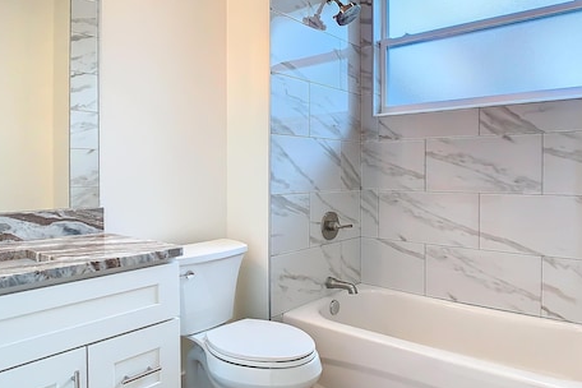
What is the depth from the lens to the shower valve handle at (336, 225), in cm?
250.2
